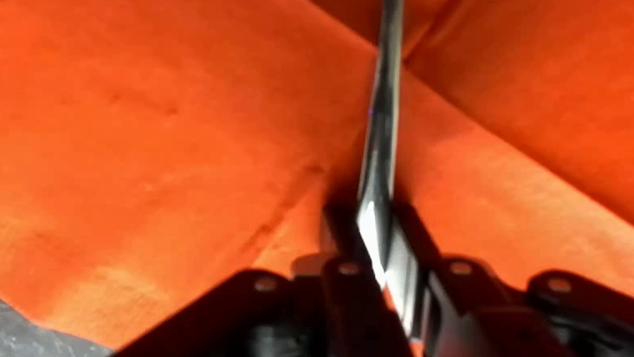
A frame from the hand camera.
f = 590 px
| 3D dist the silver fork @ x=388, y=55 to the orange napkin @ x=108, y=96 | 7 centimetres |
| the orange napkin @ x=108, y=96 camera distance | 15 centimetres |
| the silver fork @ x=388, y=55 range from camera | 15 centimetres |
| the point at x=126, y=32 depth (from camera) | 15 centimetres |
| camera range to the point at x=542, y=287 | 13 centimetres |
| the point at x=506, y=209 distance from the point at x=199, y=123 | 9 centimetres |
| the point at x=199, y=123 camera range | 16 centimetres |
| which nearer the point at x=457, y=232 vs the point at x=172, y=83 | the point at x=172, y=83 |
